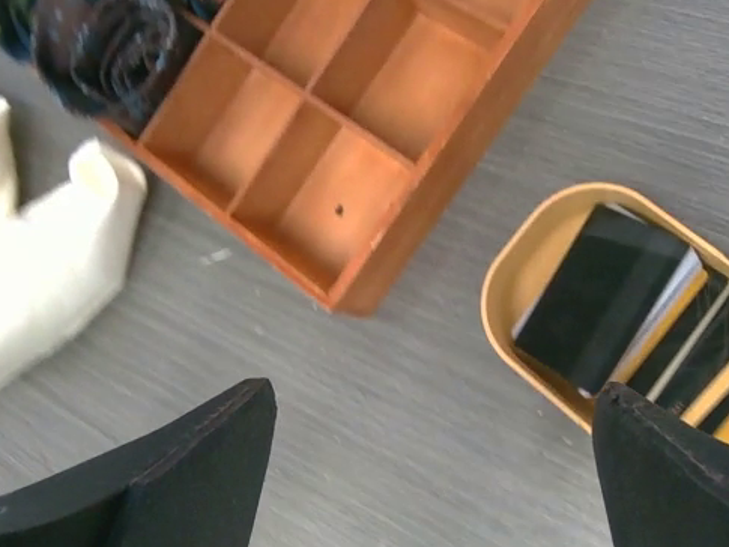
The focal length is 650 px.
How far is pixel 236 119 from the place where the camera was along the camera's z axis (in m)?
0.450

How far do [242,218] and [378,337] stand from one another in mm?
105

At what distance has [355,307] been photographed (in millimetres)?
368

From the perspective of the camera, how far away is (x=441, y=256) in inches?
14.84

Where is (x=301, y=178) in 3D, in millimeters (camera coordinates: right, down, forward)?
(-37, -58, 413)

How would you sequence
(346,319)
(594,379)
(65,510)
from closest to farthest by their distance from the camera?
(65,510)
(594,379)
(346,319)

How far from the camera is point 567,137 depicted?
35.5cm

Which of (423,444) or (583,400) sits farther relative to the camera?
(423,444)

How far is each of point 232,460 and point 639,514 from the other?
7.5cm

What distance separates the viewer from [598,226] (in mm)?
316

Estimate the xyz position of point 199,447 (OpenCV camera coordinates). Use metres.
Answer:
(-0.026, 0.028, 0.107)

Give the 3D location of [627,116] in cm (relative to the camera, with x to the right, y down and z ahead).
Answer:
(14.3, -8.5, 34.3)

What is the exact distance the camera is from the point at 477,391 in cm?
35.5

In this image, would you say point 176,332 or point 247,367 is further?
point 176,332

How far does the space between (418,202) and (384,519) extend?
18.1 cm

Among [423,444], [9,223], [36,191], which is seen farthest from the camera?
[36,191]

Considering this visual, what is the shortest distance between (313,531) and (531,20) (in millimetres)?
310

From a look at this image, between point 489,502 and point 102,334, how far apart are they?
11.65 inches

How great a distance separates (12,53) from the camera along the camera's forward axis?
1.506 feet

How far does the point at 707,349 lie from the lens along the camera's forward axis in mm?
290

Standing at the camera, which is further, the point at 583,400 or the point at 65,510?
the point at 583,400

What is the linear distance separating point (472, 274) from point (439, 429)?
9.0 cm

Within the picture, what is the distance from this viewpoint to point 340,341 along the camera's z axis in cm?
39.7
